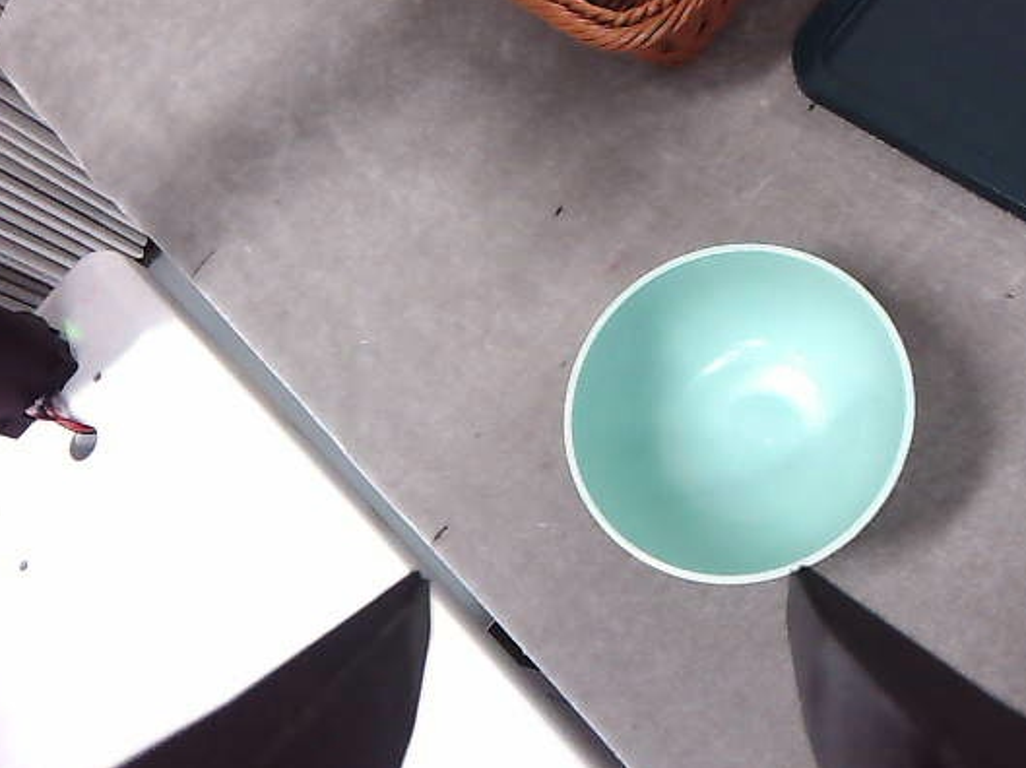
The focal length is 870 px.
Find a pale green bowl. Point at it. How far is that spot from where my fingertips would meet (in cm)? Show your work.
Where the fingertips would meet: at (611, 599), depth ~ 12.3 cm
Pale green bowl: at (737, 410), depth ~ 35.0 cm
Ahead = object depth - fingertip depth = 35.0 - 12.3 = 22.7 cm
Right of the fingertips ~ 5.2 cm
Down from the fingertips ~ -2.1 cm
Total distance = sqrt(ahead**2 + right**2 + down**2) = sqrt(22.7**2 + 5.2**2 + (-2.1)**2) = 23.4 cm
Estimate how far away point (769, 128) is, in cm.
38.7
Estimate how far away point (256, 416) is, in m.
0.440
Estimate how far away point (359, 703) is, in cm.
9.5
